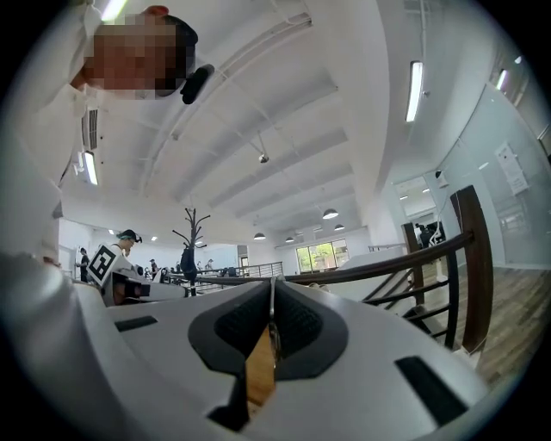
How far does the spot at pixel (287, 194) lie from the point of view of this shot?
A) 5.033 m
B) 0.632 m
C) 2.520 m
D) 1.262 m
A

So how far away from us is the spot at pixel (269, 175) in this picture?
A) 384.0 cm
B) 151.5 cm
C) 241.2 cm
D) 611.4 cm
A

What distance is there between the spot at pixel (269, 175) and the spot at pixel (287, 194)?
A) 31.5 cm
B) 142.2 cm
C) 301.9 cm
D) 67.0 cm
B

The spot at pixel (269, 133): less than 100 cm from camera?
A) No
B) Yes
A

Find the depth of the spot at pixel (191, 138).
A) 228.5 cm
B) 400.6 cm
A

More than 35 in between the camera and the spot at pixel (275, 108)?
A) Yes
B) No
A

